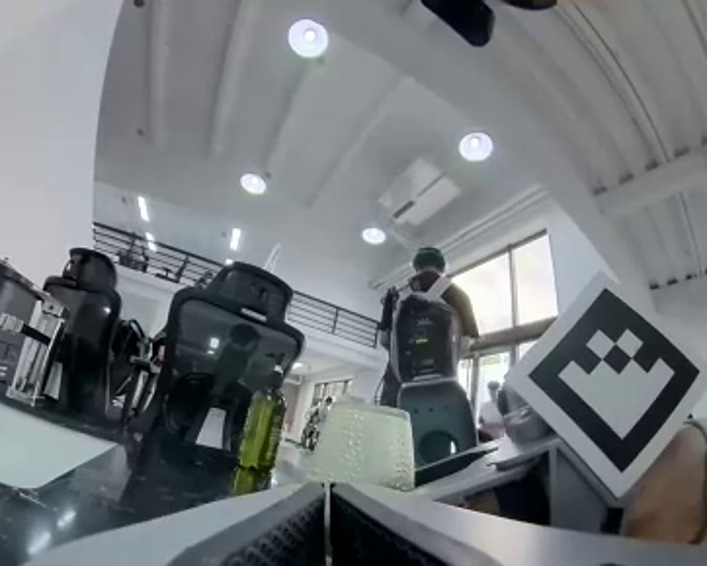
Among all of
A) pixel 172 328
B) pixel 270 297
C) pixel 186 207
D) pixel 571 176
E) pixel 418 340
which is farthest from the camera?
pixel 186 207

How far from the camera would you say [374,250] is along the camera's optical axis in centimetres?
668.4

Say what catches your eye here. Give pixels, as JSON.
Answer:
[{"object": "cup", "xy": [364, 447]}]

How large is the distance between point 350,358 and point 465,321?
457.1 cm

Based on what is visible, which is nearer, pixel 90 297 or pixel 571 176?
pixel 90 297

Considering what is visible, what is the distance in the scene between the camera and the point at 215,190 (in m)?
5.610

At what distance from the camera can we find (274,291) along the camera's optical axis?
1.047 meters

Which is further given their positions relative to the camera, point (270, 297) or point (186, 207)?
point (186, 207)

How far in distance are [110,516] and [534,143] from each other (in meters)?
2.352

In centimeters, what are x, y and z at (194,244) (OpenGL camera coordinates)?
(-339.6, 92.0, -591.4)

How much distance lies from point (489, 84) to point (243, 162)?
5065mm

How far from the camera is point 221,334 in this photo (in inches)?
36.05

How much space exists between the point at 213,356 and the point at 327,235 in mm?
5631

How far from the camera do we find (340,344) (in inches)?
226.42

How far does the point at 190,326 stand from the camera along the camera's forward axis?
2.849 feet

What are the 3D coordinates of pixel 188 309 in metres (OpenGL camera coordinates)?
(-0.531, -0.071, -0.867)

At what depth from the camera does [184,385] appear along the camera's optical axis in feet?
2.767

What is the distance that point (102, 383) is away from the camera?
98.1cm
